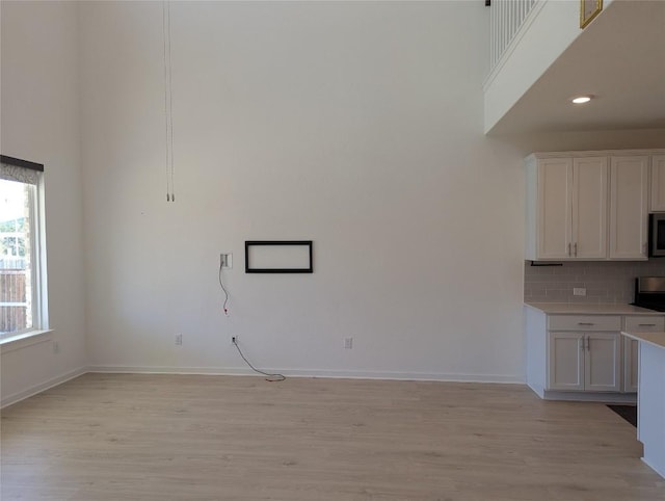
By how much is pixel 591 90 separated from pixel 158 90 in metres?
4.30

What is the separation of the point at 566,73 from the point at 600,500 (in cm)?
266

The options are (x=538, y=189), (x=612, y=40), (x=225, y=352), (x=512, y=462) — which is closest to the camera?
(x=612, y=40)

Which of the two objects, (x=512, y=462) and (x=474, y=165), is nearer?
(x=512, y=462)

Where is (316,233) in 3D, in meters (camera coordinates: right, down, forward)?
(-0.18, -0.19, 4.30)

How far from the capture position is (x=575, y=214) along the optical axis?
3.72 m

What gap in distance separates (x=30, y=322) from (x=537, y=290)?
5.38m

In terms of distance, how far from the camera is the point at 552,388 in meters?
3.61

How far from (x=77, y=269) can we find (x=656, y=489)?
5546 millimetres

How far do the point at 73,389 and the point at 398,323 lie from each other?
3.52m

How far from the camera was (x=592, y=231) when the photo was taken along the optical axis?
12.2 feet

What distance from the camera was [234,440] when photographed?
2.92 m

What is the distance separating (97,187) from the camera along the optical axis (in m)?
4.54

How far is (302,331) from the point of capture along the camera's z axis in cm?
435

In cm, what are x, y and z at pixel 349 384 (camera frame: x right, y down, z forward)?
(18, 144, 411)

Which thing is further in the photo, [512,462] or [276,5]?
[276,5]

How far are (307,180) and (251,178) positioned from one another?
25.0 inches

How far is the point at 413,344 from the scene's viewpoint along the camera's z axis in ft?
13.9

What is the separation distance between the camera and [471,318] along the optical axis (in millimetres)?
4168

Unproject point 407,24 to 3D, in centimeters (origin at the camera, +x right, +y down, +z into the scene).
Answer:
(81, -244, 412)

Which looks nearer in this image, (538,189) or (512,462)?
(512,462)

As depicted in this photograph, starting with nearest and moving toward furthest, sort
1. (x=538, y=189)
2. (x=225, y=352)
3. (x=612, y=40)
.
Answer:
1. (x=612, y=40)
2. (x=538, y=189)
3. (x=225, y=352)

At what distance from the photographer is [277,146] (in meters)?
4.31
